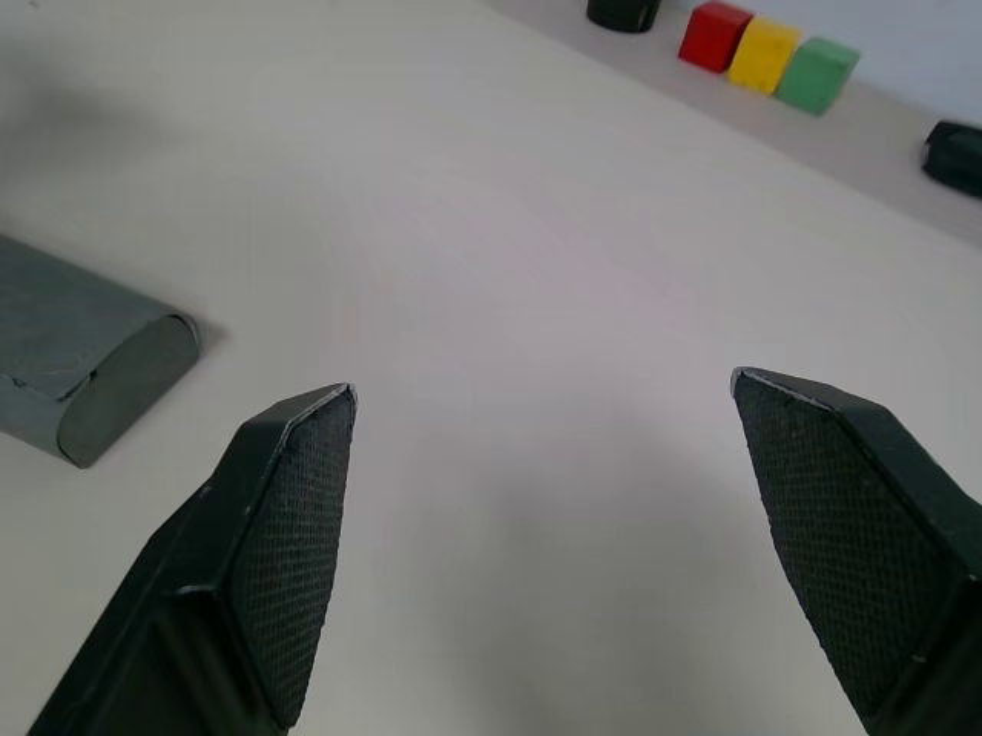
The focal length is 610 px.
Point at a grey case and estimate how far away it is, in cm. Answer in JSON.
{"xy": [85, 361], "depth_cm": 19.2}
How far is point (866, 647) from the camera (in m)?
0.07
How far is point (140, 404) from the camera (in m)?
0.21
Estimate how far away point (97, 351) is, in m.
0.20
